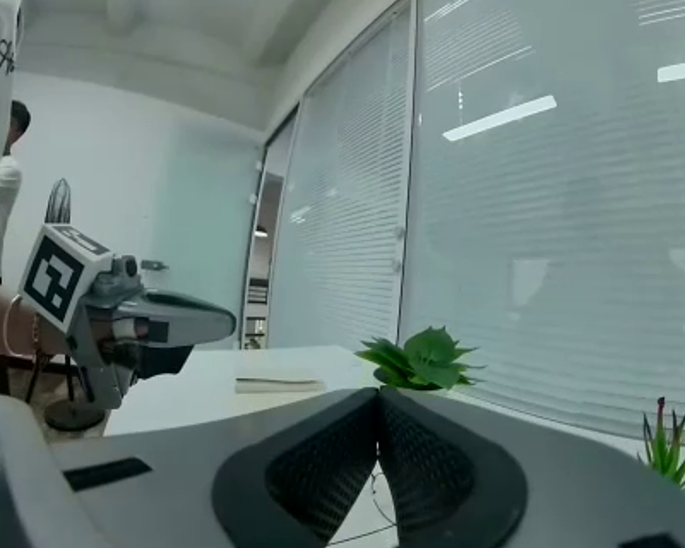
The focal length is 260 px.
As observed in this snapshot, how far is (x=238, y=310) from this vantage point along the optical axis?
93.92 inches

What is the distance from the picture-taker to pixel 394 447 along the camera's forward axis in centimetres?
9.0

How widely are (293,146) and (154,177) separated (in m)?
1.350

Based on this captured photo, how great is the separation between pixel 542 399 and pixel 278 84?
10.629ft

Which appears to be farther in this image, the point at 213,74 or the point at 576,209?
the point at 213,74

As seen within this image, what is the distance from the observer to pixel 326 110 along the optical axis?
134.3 centimetres

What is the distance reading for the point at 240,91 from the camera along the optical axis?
2.324 m

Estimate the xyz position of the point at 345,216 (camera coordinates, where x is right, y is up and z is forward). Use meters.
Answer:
(0.008, 0.225, 1.003)

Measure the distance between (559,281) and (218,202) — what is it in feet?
8.335

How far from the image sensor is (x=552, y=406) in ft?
1.159

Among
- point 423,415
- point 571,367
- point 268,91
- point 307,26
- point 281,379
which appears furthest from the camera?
point 268,91

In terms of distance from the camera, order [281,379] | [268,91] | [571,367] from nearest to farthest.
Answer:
[571,367]
[281,379]
[268,91]

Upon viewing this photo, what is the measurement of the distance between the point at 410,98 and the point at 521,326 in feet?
2.517

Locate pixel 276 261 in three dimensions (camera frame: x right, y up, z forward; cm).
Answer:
(-41.3, 7.8, 161.6)

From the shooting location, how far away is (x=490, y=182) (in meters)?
0.499

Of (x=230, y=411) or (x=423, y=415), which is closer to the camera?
(x=423, y=415)

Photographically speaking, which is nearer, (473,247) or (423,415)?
(423,415)

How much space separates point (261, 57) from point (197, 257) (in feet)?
7.480

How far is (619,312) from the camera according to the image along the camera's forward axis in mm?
277

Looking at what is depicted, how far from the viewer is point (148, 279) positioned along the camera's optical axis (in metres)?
1.985

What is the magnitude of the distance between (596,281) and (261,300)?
247.8 cm

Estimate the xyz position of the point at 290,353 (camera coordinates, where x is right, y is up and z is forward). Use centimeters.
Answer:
(-15.4, -23.1, 74.3)

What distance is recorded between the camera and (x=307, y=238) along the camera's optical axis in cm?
127.3
